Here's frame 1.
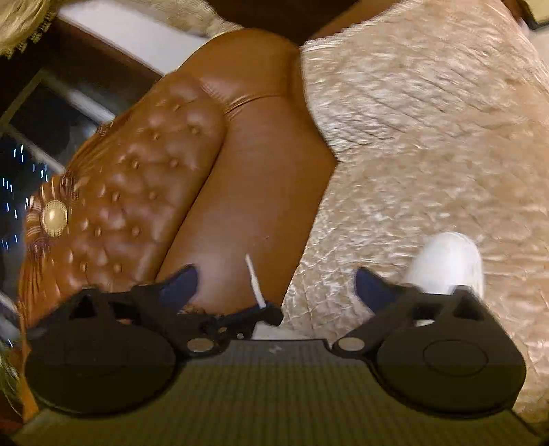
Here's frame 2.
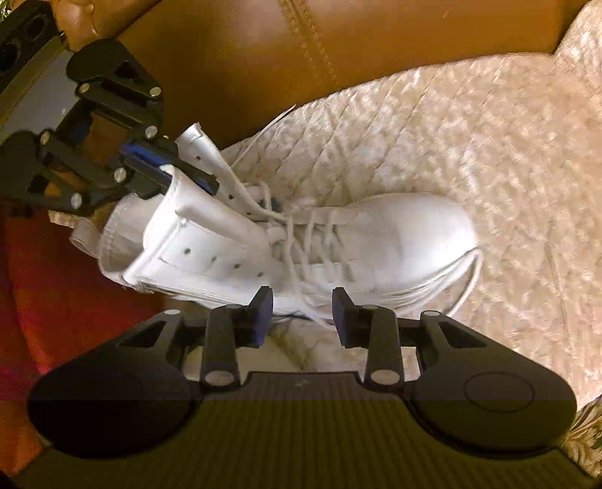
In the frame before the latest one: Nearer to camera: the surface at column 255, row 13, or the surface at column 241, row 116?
the surface at column 241, row 116
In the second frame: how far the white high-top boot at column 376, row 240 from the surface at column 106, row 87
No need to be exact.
22 centimeters
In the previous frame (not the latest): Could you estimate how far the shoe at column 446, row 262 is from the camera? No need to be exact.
23 centimeters
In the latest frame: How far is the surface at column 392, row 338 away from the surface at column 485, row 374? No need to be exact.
3 centimeters
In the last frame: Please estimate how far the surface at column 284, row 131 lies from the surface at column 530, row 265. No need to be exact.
37 centimeters
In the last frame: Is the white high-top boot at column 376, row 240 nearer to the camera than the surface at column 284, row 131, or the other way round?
the white high-top boot at column 376, row 240
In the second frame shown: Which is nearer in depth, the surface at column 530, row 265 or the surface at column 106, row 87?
the surface at column 106, row 87
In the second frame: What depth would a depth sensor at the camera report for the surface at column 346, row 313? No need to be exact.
10 centimeters
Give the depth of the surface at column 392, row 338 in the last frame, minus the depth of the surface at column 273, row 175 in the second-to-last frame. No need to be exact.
-53 centimeters
